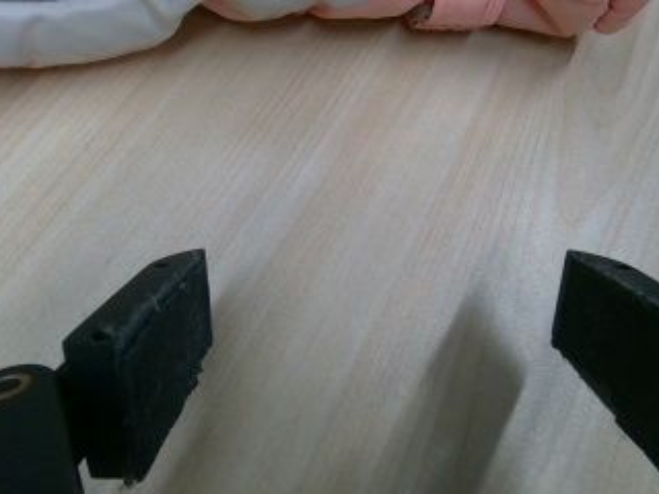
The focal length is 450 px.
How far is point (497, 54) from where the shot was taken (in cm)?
14.4

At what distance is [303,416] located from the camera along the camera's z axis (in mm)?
103

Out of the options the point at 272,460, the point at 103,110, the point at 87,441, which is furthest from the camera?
the point at 103,110

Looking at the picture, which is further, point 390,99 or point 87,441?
point 390,99

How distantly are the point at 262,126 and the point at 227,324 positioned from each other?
0.056m

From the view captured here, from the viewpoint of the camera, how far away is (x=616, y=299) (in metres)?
0.076

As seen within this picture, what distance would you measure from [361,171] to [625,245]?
7.8cm

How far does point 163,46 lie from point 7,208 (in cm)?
6.2

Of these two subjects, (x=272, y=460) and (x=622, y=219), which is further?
(x=622, y=219)

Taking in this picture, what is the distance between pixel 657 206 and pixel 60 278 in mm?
165

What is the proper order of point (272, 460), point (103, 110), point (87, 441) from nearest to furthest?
1. point (87, 441)
2. point (272, 460)
3. point (103, 110)

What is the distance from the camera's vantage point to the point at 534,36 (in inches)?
5.83

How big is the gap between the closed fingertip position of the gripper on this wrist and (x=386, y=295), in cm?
0.5

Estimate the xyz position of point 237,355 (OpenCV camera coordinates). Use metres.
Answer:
(-0.022, 0.026, 0.106)

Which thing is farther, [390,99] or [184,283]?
[390,99]

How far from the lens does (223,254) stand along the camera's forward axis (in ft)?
0.373

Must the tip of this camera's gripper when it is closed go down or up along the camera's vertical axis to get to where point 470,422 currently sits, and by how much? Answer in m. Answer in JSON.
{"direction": "down", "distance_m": 0.035}

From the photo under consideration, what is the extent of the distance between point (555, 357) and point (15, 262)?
0.135 metres

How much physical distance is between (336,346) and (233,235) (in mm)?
38

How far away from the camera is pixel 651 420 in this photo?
0.227 feet

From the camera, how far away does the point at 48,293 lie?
0.351ft

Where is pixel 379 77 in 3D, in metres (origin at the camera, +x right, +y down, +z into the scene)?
(0.015, -0.052, 0.136)

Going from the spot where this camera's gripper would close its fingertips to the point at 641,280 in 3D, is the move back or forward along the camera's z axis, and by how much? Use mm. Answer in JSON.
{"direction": "back", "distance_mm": 38}

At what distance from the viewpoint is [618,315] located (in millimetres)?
75

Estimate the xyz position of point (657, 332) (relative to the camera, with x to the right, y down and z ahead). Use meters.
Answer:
(0.051, 0.013, 0.068)

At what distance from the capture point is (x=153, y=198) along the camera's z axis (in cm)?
11.7

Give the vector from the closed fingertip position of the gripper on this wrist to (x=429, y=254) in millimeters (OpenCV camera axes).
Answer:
(13, -6, 5)
